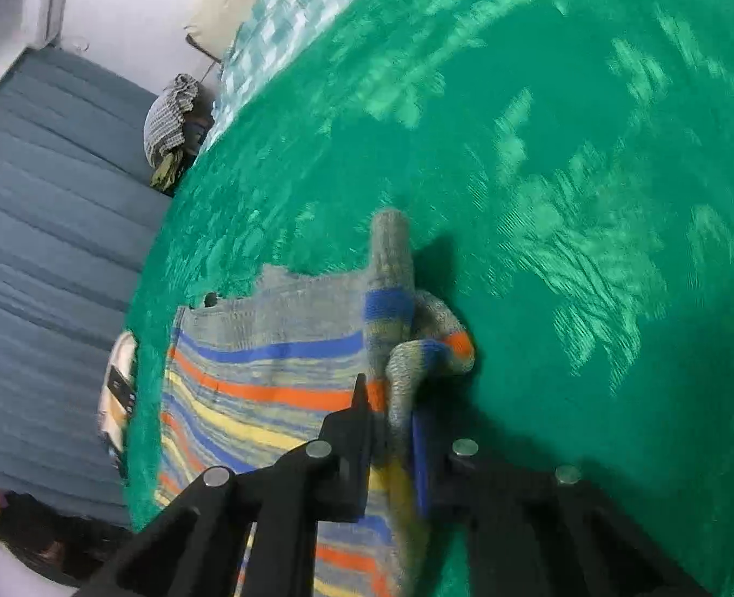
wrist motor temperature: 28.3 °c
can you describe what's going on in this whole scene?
a dark two-jawed gripper is at a striped knit cloth lying on a shiny green patterned fabric surface. the cloth is grey with blue, orange and yellow stripes, and one edge of it is bunched up or folded over. off to the left there's a grey-blue draped or pleated surface and a few other items near the edge of the green fabric.

How much is the distance from the spot at <253, 397> to the spot at <606, 212> in centimeters? Number only.
19.0

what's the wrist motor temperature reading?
the wrist motor is reading 28.3 °c.

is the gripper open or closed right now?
the jaws are partly open, with a gap between them around the edge of some fabric.

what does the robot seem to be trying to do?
it looks like it's handling a striped cloth, probably folding or unfolding it.

